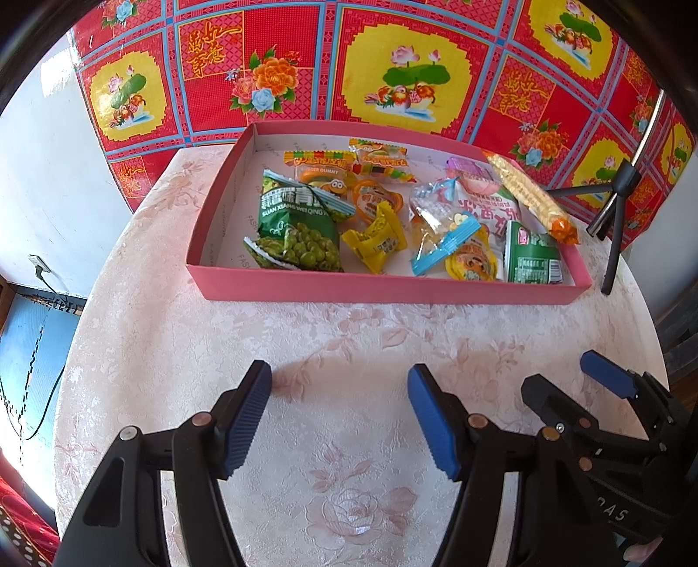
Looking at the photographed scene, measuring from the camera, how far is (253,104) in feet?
0.641

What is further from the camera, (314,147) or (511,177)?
(314,147)

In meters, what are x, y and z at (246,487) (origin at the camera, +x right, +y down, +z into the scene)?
(-0.041, 0.086, 0.092)

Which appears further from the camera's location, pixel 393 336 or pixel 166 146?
pixel 166 146

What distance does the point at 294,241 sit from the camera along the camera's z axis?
0.397 ft

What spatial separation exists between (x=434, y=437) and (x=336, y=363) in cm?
6.2

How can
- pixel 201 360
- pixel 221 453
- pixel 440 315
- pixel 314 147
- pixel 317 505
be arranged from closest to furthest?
pixel 221 453
pixel 317 505
pixel 201 360
pixel 440 315
pixel 314 147

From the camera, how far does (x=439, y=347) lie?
0.137 meters

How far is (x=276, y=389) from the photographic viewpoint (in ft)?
0.387

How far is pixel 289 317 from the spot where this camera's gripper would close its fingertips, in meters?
0.035

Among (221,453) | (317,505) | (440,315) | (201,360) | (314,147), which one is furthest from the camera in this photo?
(314,147)

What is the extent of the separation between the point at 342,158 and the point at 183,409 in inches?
7.36

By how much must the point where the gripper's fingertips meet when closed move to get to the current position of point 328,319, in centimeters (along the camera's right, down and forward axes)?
(-0.5, -2.3, 0.9)

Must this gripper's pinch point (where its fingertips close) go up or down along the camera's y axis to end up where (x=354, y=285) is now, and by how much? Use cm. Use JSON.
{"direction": "up", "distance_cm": 4.0}

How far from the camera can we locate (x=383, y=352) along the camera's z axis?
0.437 feet

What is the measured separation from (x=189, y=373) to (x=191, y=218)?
0.113 m

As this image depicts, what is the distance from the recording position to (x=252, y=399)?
0.304 feet

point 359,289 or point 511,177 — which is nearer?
point 359,289

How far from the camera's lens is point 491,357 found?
13.7cm

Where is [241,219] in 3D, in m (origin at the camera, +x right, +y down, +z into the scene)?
(-0.065, -0.052, 0.168)

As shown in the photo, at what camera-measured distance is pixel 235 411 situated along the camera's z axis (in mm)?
80

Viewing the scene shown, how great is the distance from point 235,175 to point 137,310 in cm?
11.8

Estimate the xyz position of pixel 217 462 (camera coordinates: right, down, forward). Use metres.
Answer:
(-0.035, 0.048, 0.061)

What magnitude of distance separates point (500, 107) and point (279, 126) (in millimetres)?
214

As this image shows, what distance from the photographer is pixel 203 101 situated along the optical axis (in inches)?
7.25

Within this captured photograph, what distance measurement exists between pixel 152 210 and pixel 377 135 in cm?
20.7

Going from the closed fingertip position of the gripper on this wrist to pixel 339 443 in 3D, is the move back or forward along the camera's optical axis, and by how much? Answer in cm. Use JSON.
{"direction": "back", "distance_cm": 2.3}
